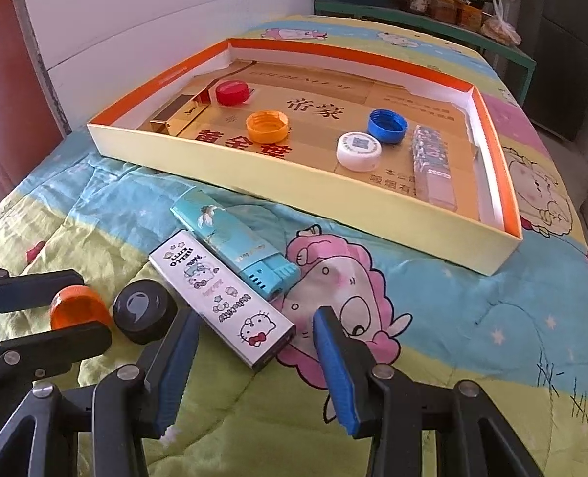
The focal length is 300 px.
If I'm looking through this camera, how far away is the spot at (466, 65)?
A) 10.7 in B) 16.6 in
B)

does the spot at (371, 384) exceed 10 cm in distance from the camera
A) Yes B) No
B)

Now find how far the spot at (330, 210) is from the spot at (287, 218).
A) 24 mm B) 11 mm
A)

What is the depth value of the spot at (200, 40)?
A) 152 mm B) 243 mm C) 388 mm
C)

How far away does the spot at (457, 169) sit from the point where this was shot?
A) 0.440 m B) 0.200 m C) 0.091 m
B)

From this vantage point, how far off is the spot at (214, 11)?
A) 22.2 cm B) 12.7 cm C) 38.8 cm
C)

